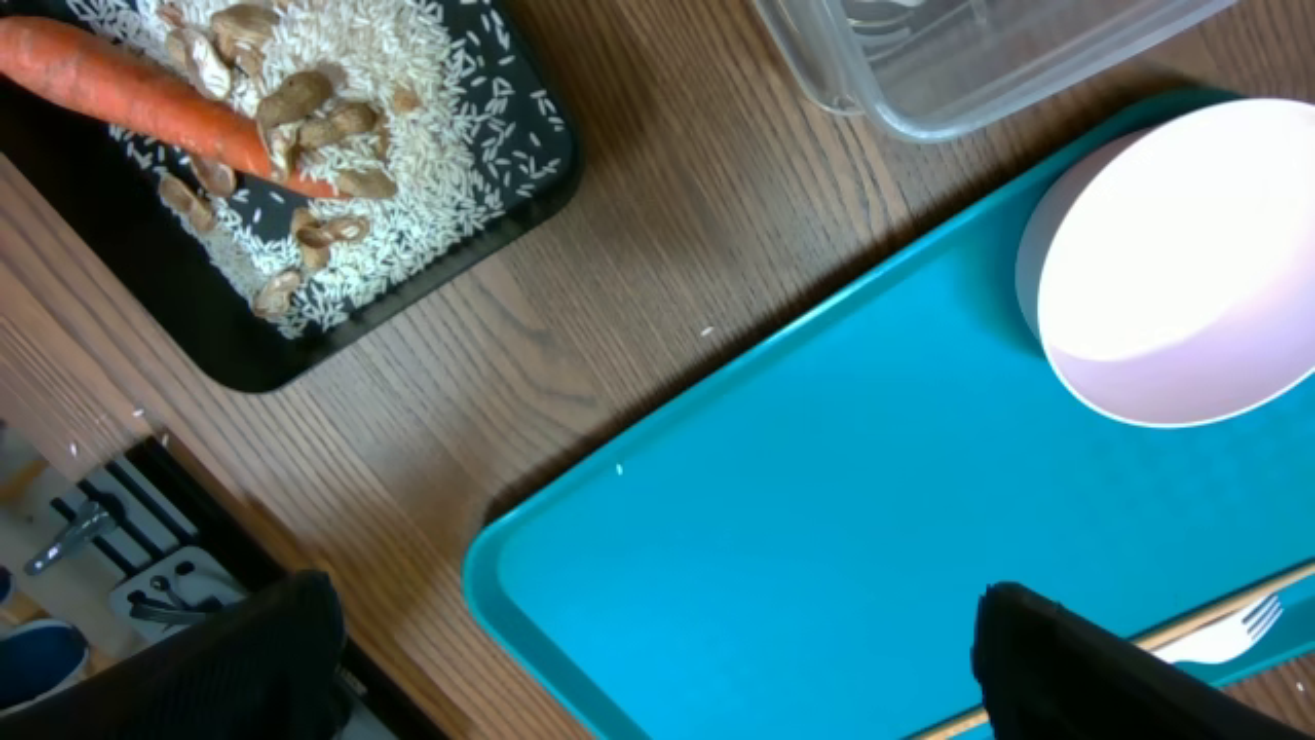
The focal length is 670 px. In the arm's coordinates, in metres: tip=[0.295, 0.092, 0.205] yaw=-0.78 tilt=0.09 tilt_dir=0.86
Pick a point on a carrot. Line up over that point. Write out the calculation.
Carrot: at (70, 68)
Going straight down, the gripper lands at: (662, 274)
Offset right in the image ≈ -0.219 m
Offset up in the image ≈ 0.080 m
Image right, in the arm's axes = (cos(yaw), sin(yaw)) = (cos(-0.78), sin(-0.78)) = (0.711, -0.703)
Image up, in the arm's axes = (-sin(yaw), cos(yaw)) = (0.703, 0.711)
Move = offset right * image right + offset up * image up = -0.219 * (0.711, -0.703) + 0.080 * (0.703, 0.711) = (-0.099, 0.211) m
New position = tip + move = (0.295, 0.092) + (-0.099, 0.211) = (0.196, 0.303) m
Distance to move = sqrt((-0.099)^2 + 0.211^2) = 0.233 m
Already lined up (within 0.02 m)? 0.233 >= 0.02, so no
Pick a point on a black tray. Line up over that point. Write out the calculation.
Black tray: at (56, 144)
Going straight down, the gripper lands at: (662, 274)
Offset right in the image ≈ -0.250 m
Offset up in the image ≈ 0.052 m
Image right, in the arm's axes = (cos(yaw), sin(yaw)) = (cos(-0.78), sin(-0.78)) = (0.711, -0.703)
Image up, in the arm's axes = (-sin(yaw), cos(yaw)) = (0.703, 0.711)
Move = offset right * image right + offset up * image up = -0.250 * (0.711, -0.703) + 0.052 * (0.703, 0.711) = (-0.141, 0.213) m
New position = tip + move = (0.295, 0.092) + (-0.141, 0.213) = (0.154, 0.305) m
Distance to move = sqrt((-0.141)^2 + 0.213^2) = 0.255 m
Already lined up (within 0.02 m)? 0.255 >= 0.02, so no
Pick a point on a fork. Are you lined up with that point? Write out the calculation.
Fork: at (1225, 638)
Going straight down, the gripper lands at: (662, 274)
Offset right in the image ≈ 0.300 m
Offset up in the image ≈ -0.188 m
Image right, in the arm's axes = (cos(yaw), sin(yaw)) = (cos(-0.78), sin(-0.78)) = (0.711, -0.703)
Image up, in the arm's axes = (-sin(yaw), cos(yaw)) = (0.703, 0.711)
Move = offset right * image right + offset up * image up = 0.300 * (0.711, -0.703) + (-0.188) * (0.703, 0.711) = (0.081, -0.345) m
New position = tip + move = (0.295, 0.092) + (0.081, -0.345) = (0.376, -0.253) m
Distance to move = sqrt(0.081^2 + (-0.345)^2) = 0.354 m
Lined up (within 0.02 m)? 0.354 >= 0.02, so no
